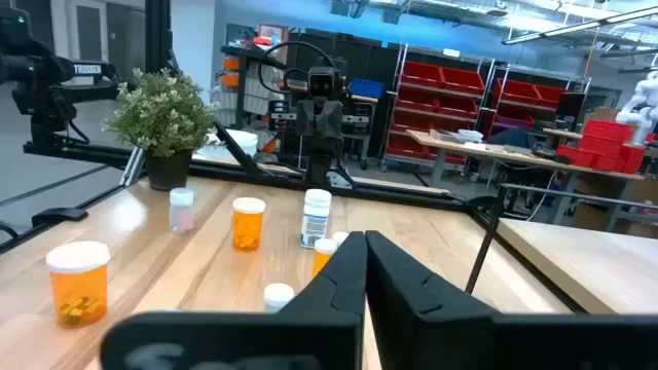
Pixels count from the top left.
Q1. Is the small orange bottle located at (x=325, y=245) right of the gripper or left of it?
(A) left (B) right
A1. (A)

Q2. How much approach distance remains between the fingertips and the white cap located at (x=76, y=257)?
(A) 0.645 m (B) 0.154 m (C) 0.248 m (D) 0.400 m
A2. (B)

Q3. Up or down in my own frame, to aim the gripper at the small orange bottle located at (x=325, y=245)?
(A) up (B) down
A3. (B)

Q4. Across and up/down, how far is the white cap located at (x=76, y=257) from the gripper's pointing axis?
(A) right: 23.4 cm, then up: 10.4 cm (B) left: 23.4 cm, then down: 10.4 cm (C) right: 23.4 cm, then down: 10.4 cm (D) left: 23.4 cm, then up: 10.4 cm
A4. (B)

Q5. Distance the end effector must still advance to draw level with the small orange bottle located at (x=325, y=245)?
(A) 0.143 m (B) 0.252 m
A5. (B)

